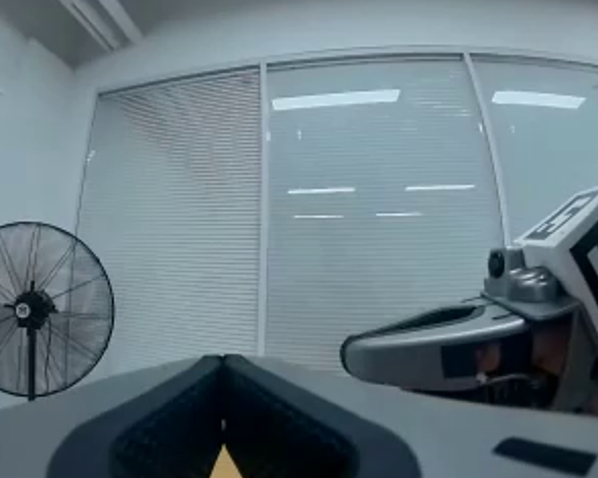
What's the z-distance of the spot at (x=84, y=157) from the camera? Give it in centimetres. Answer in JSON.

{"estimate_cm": 155.4}

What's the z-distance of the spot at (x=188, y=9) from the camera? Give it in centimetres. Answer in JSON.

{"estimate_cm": 166.7}

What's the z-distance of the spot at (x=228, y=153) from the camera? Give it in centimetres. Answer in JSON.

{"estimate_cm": 152.1}

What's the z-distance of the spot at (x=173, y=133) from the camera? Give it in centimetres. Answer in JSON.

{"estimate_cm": 155.3}

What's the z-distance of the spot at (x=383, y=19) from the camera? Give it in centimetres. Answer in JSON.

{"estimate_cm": 158.2}

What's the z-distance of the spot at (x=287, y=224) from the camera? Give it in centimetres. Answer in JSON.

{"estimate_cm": 146.5}

